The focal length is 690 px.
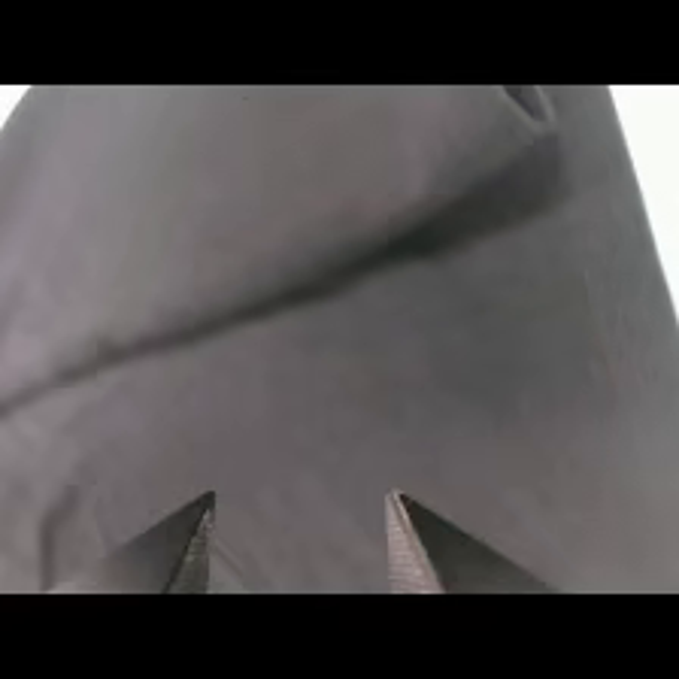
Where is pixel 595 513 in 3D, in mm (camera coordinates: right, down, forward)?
(91, 41, 211)

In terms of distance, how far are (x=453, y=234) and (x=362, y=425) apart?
0.083 metres

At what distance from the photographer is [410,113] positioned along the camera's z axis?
0.729 feet

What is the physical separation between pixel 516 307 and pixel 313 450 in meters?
0.111

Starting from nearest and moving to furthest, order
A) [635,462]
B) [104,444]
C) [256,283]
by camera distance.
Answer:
1. [635,462]
2. [256,283]
3. [104,444]

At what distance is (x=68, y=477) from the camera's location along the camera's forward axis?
424mm

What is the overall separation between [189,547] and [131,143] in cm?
22.9

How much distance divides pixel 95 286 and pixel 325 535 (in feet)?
0.614

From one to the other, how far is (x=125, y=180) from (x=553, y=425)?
23.1 cm

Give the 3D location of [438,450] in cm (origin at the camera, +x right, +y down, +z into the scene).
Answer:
(5.1, 2.6, 24.6)

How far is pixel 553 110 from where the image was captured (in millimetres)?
192

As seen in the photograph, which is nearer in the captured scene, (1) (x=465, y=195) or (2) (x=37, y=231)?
(1) (x=465, y=195)

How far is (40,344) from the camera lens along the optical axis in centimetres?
42.1

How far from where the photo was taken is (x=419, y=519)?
0.566 ft

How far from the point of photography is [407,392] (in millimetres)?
250

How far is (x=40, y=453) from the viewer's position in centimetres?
43.3

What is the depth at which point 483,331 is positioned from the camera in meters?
0.223

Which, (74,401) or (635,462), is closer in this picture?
(635,462)

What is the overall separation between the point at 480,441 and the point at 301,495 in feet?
0.310

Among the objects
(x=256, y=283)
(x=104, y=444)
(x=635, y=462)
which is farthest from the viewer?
(x=104, y=444)

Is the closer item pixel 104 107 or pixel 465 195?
pixel 465 195

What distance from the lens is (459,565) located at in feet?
0.472

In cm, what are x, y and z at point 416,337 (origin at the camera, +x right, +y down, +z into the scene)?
(4.2, -1.4, 24.1)
